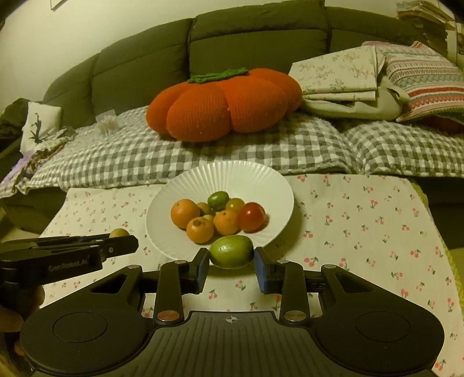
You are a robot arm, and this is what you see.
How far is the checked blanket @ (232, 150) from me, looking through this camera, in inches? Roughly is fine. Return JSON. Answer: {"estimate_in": 16}
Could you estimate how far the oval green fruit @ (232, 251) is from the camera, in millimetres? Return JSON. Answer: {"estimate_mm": 133}
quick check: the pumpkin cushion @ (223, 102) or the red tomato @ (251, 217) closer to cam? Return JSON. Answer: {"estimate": "red tomato"}
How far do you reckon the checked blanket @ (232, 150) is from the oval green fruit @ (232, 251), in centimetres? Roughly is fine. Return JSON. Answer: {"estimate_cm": 30}
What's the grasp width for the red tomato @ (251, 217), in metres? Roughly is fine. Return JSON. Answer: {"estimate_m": 0.04}
